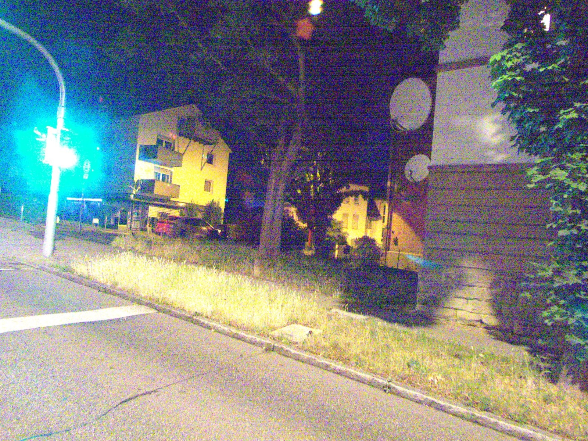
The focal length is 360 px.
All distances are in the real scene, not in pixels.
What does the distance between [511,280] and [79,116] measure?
131 feet

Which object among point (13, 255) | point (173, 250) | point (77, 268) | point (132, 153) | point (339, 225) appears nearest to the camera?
point (77, 268)

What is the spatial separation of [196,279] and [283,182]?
5.49 meters

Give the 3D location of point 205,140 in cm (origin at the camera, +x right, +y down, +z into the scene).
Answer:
(-812, -705, 3354)

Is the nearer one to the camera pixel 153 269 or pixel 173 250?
pixel 153 269

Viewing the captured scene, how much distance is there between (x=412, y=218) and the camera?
20.6 metres

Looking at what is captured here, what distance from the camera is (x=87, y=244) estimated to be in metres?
12.8

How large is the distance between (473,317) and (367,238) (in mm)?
33829

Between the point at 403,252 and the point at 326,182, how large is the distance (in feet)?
21.1

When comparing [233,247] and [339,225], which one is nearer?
[233,247]

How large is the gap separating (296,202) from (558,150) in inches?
727

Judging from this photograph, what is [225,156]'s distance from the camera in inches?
1505

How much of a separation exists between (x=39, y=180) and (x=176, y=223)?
25199 mm

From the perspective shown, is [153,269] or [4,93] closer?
[153,269]

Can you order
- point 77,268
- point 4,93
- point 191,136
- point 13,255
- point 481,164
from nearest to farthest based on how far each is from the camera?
point 481,164 → point 77,268 → point 13,255 → point 4,93 → point 191,136

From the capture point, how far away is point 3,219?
19.8 meters

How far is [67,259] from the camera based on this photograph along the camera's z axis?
30.5ft

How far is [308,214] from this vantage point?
72.2 ft

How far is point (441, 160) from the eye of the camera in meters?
7.30

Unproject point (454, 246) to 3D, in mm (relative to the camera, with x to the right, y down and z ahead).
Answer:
(3118, 477, 7010)

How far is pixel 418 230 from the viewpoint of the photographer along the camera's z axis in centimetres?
2004

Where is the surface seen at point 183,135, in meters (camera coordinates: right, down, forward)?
(-9.83, -7.33, 32.70)

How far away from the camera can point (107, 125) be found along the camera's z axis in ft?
105
